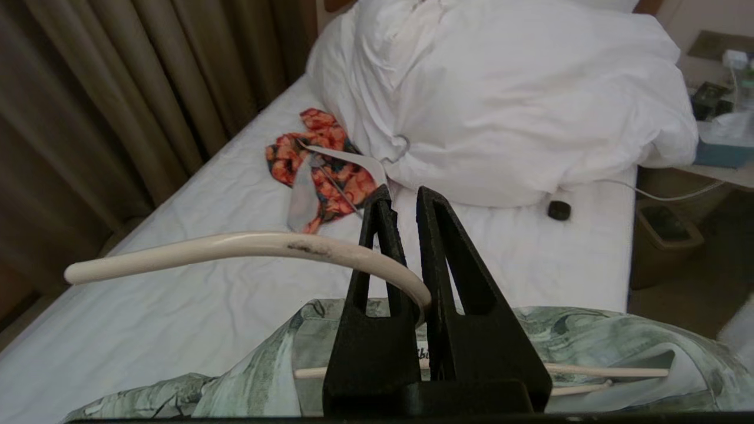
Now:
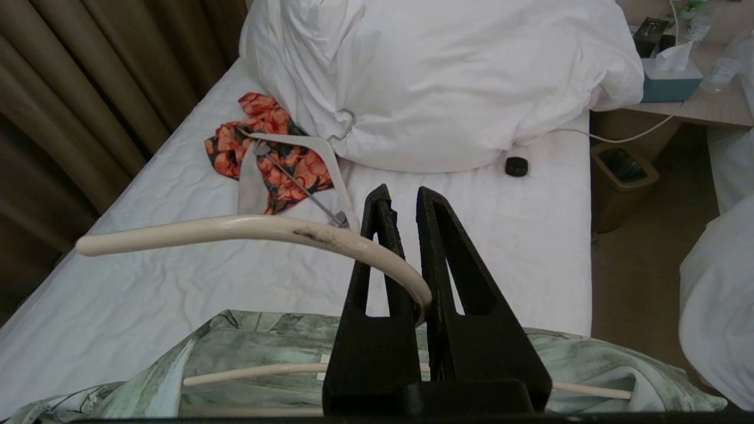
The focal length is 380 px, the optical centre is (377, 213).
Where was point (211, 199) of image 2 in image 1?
[265, 201]
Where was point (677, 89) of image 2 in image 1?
[731, 155]
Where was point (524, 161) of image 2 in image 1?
[567, 206]
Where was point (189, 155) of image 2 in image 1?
[250, 158]
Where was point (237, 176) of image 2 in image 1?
[291, 184]
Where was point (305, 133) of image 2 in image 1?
[359, 152]
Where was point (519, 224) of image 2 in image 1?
[557, 266]
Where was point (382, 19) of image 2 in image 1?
[449, 57]
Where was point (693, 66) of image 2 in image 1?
[749, 135]
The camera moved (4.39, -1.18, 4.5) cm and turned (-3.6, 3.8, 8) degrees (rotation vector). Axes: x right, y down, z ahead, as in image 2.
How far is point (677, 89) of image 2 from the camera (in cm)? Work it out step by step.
In image 1: (731, 155)
Lens distortion: too large to triangulate
Depth ≈ 115.3 cm
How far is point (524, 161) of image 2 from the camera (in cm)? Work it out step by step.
In image 1: (567, 206)
Lens distortion: small
With the camera's turn undone = (567, 206) rotated by (3.6, -3.8, -8) degrees = (533, 159)
Parallax in x = 533 − 524 = 9 px, too small to triangulate
Depth ≈ 95.3 cm
